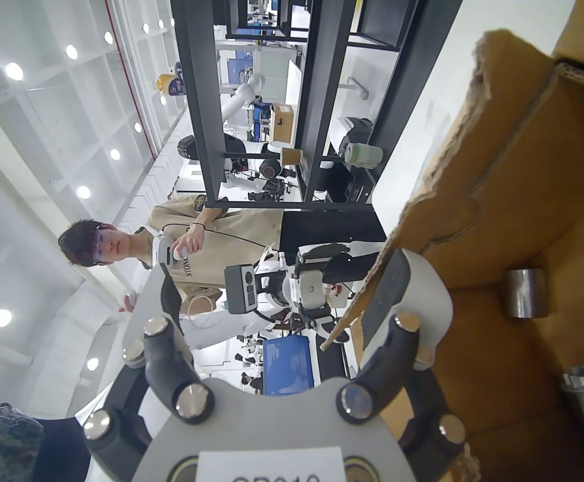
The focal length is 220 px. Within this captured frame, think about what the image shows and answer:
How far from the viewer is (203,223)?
805mm

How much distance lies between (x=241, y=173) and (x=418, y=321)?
5.397 ft

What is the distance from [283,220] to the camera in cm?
88.3

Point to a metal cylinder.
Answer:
[525,291]

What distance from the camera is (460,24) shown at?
0.985ft

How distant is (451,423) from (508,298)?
0.26 metres

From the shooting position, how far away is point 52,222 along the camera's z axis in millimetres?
2632

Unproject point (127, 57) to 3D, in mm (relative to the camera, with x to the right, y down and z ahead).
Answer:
(-2896, -3399, 3691)

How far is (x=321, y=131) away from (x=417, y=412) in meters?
0.62

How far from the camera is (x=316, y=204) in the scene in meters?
0.77

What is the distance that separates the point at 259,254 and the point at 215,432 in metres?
0.79

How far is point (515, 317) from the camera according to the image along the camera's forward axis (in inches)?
9.46

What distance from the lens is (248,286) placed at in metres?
0.30

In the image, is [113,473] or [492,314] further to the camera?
[492,314]

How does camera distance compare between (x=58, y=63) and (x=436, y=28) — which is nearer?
(x=436, y=28)

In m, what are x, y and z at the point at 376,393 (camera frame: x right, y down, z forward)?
(0.026, 0.043, 0.061)

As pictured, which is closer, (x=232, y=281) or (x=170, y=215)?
(x=232, y=281)

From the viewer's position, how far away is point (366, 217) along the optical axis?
0.96m
